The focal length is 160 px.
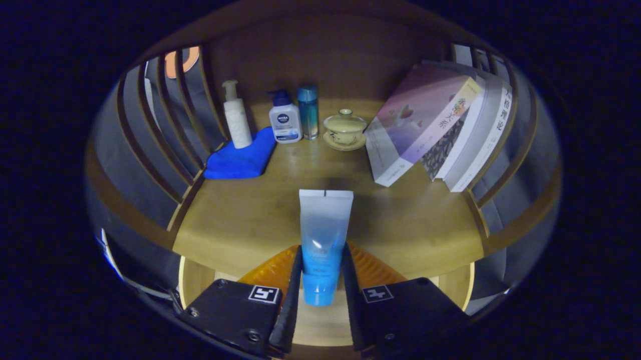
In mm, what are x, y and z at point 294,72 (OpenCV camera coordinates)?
(-61, -249, 238)

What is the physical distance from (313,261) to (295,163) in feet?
0.71

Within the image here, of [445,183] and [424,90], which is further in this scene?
[445,183]

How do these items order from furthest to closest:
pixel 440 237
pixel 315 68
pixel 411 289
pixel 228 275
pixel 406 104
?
1. pixel 315 68
2. pixel 406 104
3. pixel 440 237
4. pixel 228 275
5. pixel 411 289

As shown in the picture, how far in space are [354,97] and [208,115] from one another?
0.33 meters

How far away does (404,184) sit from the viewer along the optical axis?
0.25m

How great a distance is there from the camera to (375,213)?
0.22 meters

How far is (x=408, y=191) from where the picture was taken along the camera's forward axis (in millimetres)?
241

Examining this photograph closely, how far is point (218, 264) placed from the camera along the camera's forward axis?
15.8cm

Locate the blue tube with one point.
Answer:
[322,235]

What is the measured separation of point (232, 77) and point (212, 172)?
0.24 m

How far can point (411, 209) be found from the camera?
0.22 meters

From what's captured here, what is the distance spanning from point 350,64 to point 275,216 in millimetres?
337

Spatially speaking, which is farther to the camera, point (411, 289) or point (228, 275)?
point (228, 275)

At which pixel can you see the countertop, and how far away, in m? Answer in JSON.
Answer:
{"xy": [241, 220], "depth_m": 0.211}

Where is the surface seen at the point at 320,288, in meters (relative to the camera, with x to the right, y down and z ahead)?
(-0.004, 0.107, 0.112)

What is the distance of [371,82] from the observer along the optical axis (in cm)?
25.2

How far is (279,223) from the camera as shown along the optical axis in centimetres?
21.0

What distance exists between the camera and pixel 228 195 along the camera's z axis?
244mm
